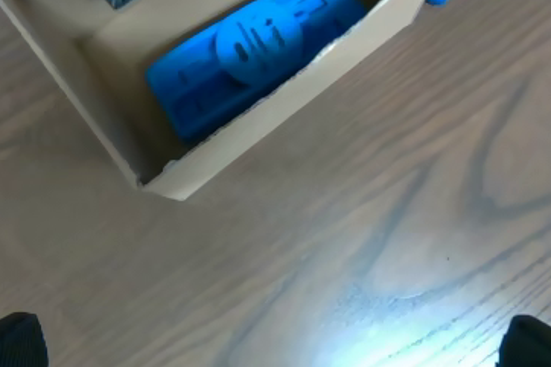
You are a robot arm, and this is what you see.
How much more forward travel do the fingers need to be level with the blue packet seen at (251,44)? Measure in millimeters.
232 millimeters
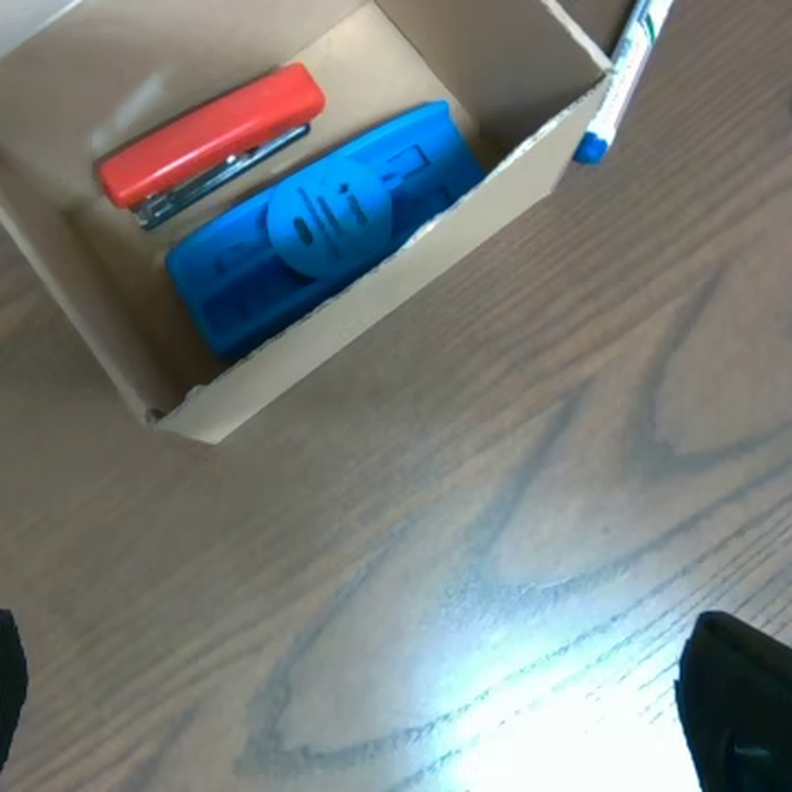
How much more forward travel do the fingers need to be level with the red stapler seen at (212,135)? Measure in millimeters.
250 millimeters
